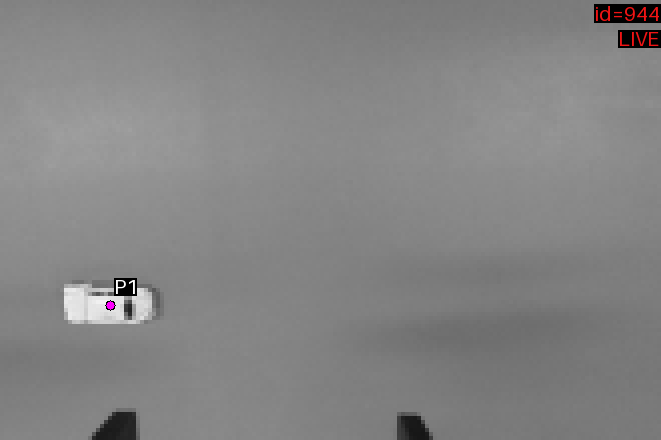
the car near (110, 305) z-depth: 0.502 m
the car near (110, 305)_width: 0.047 m
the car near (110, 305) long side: 0.104 m
